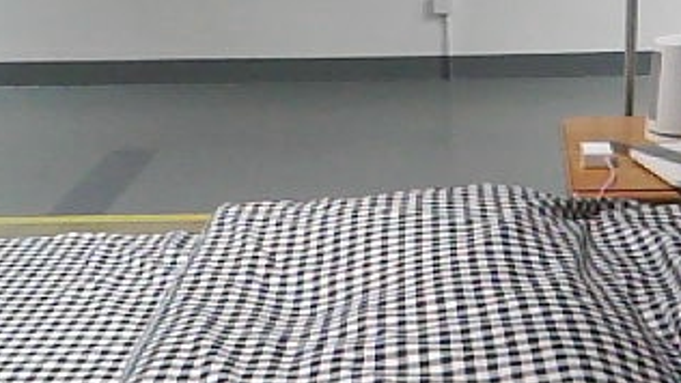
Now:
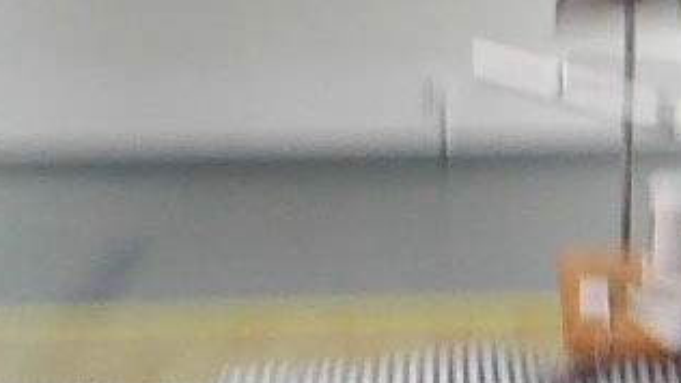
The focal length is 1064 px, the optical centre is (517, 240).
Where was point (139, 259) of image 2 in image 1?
[139, 168]
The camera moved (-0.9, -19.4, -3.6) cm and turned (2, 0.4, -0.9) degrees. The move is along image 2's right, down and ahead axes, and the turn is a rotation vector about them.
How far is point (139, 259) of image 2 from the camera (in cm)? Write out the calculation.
In image 1: (139, 168)
Lens distortion: small
Without the rotation = (139, 168) rotated by (-2, -0.4, 0.9) degrees = (132, 199)
Disparity in y = 199 − 259 = -60 px
Pixels from centre = 199 − 240 = -41 px
Depth = (focal length × move down − pixels from centre × move ahead) ÷ disparity = (1064 × (-19.4) − (-41) × (-3.6)) ÷ (-60) = (-20641.6 − 147.6) ÷ (-60) = -20789.2 ÷ (-60) = 346.5 cm
